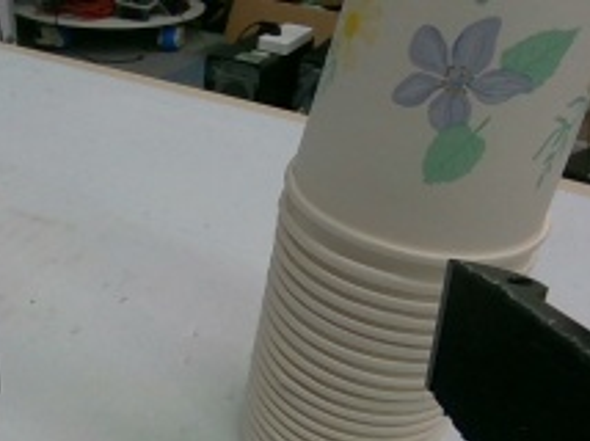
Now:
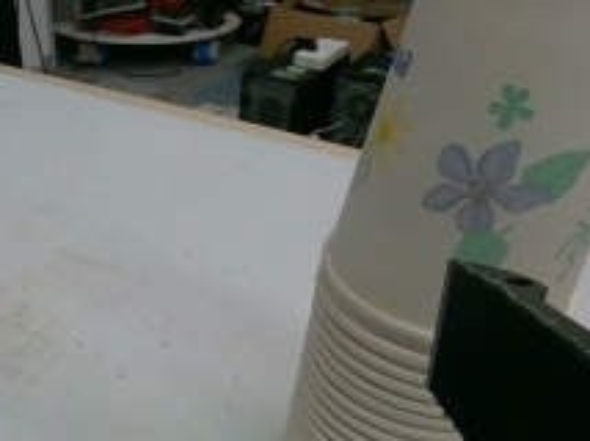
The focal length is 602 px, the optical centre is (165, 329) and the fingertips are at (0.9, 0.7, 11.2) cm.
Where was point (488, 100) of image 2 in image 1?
out of view
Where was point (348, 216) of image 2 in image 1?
[314, 127]
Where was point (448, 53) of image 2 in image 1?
out of view
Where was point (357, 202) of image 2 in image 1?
[323, 107]
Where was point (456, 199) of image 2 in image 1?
[429, 90]
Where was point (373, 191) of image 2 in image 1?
[341, 92]
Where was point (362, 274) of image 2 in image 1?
[330, 189]
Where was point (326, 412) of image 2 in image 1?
[291, 349]
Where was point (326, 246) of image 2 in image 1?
[289, 169]
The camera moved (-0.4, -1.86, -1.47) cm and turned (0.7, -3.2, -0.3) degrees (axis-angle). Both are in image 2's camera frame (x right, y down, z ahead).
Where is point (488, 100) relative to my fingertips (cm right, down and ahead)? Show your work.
In image 1: out of view, so can't triangulate
Depth ≈ 12.6 cm
Right of the camera = (x - centre x) * depth / focal length = (488 - 165) * 12.6 / 602 = 6.8 cm
Down from the camera = (y - centre y) * depth / focal length = (100 - 329) * 12.6 / 602 = -4.8 cm
Offset = (right, down, depth) - fingertips = (6.8, -4.8, 12.6) - (0.9, 0.7, 11.2) = (5.9, -5.5, 1.4) cm
Would the fingertips close on that exact spot? no
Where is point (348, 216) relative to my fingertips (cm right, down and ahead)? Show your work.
In image 1: (314, 127)
Lens distortion: small
With the camera's turn undone = (314, 127) rotated by (-0.7, 3.2, 0.3) degrees = (351, 133)
Disparity in y = 133 - 216 = -83 px
Pixels from centre = 133 - 329 = -196 px
Depth = (focal length * move down - pixels from centre * move ahead) / disparity = (602 * (-1.86) - (-196) * (-1.47)) / (-83) = (-1119.72 - 288.12) / (-83) = -1407.84 / (-83) = 17.0 cm
Right of the camera = (x - centre x) * depth / focal length = (348 - 165) * 17.0 / 602 = 5.2 cm
Down from the camera = (y - centre y) * depth / focal length = (216 - 329) * 17.0 / 602 = -3.2 cm
Offset = (right, down, depth) - fingertips = (5.2, -3.2, 17.0) - (0.9, 0.7, 11.2) = (4.3, -3.9, 5.8) cm
Would the fingertips close on that exact spot? no
